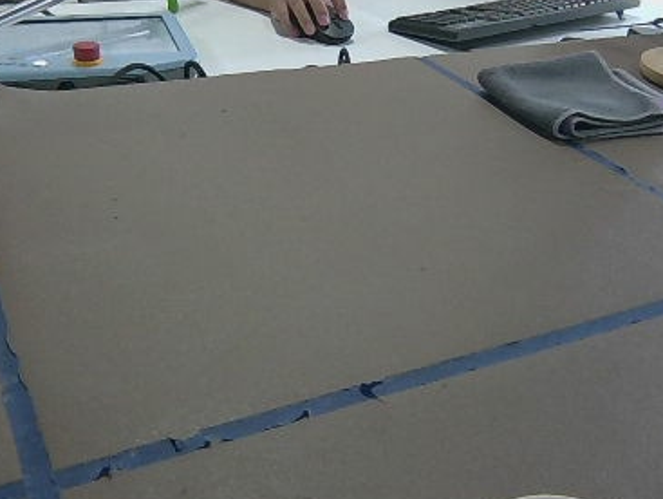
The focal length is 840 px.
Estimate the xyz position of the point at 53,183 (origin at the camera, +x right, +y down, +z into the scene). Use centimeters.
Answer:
(-16.5, -3.9, 49.8)

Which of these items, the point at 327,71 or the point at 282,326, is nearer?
the point at 282,326

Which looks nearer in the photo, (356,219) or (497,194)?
(356,219)

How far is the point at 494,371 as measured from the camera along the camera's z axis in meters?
0.362

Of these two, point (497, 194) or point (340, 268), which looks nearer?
point (340, 268)

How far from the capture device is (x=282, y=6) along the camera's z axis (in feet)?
3.936

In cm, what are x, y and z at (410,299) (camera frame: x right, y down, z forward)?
(3.9, 2.4, 40.9)

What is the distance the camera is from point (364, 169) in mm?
543

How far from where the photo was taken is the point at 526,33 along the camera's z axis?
48.64 inches

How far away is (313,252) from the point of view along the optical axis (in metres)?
0.445

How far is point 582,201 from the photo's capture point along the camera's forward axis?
0.518m

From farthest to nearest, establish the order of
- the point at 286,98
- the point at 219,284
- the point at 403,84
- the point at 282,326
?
the point at 403,84 → the point at 286,98 → the point at 219,284 → the point at 282,326

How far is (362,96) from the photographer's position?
669 millimetres

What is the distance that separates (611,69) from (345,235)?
42.3 centimetres

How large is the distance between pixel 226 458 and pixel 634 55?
26.02 inches

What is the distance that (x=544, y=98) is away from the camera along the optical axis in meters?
0.642

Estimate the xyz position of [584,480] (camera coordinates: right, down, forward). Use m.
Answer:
(0.092, 0.084, 0.308)

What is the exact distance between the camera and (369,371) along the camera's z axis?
0.357 metres

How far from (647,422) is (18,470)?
24.0 cm

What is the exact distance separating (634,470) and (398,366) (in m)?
0.102

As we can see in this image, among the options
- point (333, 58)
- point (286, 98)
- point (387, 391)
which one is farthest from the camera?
point (333, 58)

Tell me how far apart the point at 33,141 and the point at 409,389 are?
0.330 m

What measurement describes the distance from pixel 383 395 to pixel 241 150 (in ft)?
0.847
